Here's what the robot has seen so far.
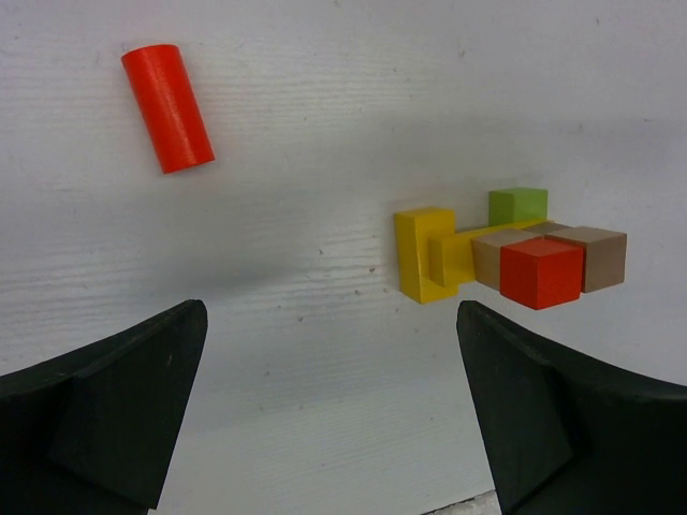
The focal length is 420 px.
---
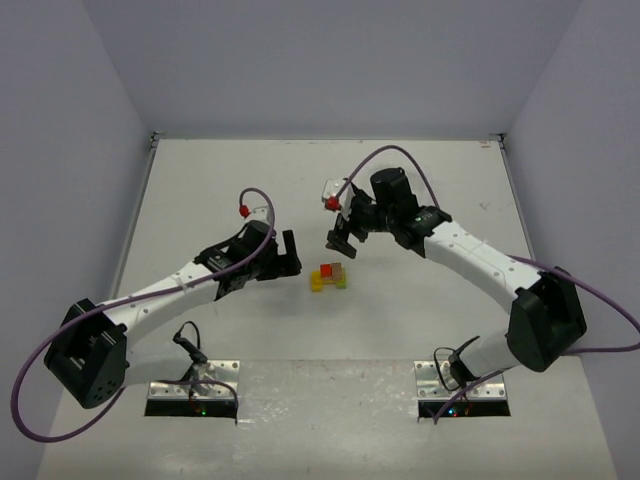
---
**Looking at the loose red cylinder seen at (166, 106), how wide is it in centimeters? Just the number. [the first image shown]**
2.3

